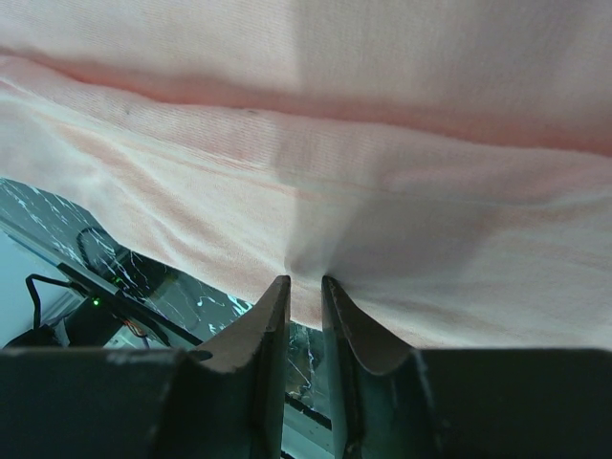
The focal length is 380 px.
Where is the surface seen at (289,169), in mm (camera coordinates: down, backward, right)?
(-19, -111, -6)

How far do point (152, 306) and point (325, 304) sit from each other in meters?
0.35

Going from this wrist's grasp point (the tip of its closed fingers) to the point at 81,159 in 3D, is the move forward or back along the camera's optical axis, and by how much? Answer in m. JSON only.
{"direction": "forward", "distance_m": 0.035}

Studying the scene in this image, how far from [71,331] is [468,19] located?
0.56 metres

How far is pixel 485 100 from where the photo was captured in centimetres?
7.9

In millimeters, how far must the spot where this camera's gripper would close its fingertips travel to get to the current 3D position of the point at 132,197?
95

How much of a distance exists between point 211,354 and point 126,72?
0.347ft

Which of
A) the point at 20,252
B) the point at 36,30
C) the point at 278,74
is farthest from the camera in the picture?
the point at 20,252

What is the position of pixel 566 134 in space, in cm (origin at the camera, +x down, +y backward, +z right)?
(-2.0, -7.5, 5.2)

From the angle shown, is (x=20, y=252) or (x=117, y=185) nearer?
(x=117, y=185)

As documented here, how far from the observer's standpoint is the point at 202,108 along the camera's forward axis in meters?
0.12

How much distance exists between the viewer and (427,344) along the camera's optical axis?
146 millimetres

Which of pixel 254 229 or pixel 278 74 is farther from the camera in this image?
pixel 254 229

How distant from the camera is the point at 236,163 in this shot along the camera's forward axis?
120 millimetres

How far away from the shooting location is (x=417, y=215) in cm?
10.4

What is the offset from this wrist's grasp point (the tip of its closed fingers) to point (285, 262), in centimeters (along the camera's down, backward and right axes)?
(-0.8, -0.1, -0.8)

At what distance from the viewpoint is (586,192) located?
0.08 m

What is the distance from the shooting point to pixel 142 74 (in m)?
0.12

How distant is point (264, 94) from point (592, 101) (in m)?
0.08

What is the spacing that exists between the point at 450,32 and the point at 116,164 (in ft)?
0.49

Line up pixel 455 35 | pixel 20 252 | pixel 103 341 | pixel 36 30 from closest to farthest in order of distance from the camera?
pixel 455 35 → pixel 36 30 → pixel 103 341 → pixel 20 252

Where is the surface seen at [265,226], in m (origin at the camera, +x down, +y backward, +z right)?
(-0.003, -0.140, -0.017)

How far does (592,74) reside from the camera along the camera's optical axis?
2.65 inches

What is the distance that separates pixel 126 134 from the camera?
14.0 centimetres

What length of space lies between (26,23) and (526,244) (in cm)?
18.0

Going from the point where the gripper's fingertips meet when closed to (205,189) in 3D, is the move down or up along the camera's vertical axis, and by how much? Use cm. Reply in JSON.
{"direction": "up", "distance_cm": 3.6}

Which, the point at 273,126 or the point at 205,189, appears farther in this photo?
the point at 205,189
